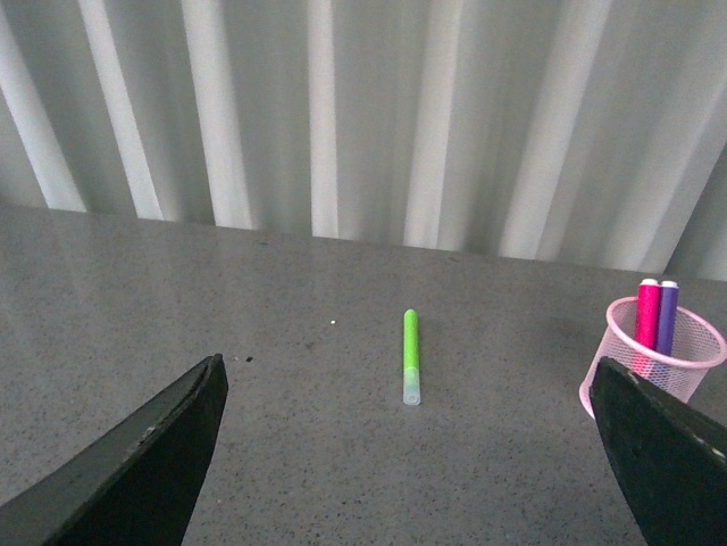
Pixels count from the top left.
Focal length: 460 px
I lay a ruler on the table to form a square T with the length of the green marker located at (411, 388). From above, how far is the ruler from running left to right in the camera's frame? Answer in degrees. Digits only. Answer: 3
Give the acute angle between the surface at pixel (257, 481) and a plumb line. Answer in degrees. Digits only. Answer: 90
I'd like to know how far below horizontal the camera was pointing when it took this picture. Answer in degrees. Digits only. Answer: 31
